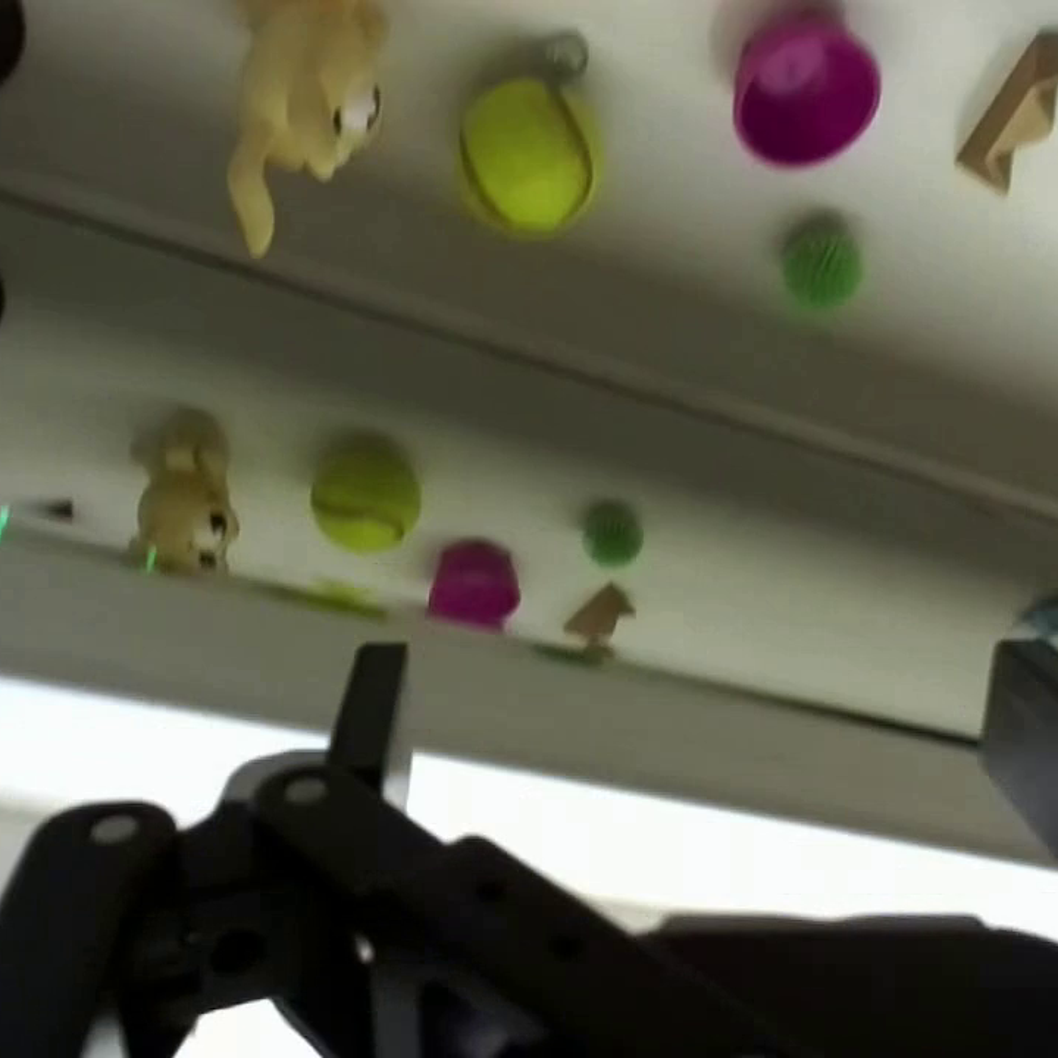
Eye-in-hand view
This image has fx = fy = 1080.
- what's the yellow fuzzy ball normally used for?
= playing tennis
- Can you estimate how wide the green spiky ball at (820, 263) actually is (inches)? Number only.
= 1.6
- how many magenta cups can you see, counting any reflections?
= two
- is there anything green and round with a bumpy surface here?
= yes, there's a green bumpy ball in view.
